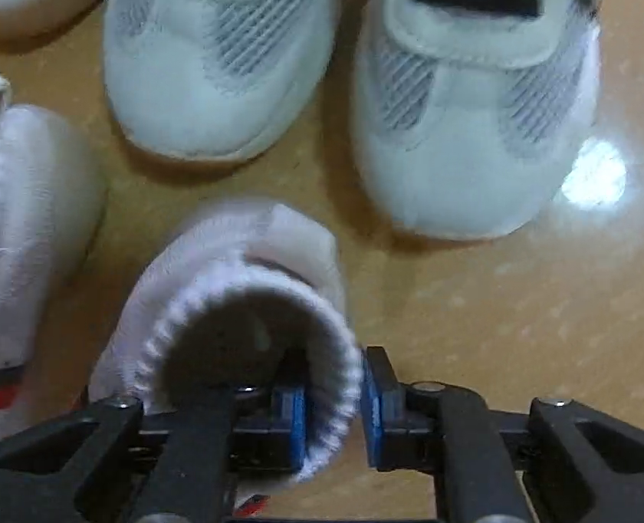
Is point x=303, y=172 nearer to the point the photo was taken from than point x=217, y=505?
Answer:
No
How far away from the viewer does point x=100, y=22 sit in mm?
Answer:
187 mm
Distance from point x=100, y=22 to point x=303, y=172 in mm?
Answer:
97 mm
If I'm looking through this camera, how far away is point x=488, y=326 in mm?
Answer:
178 mm
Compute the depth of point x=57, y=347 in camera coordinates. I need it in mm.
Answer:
191 mm
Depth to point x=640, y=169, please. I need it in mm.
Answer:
171 mm
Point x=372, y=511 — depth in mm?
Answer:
184 mm
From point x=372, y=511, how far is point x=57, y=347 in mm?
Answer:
127 mm
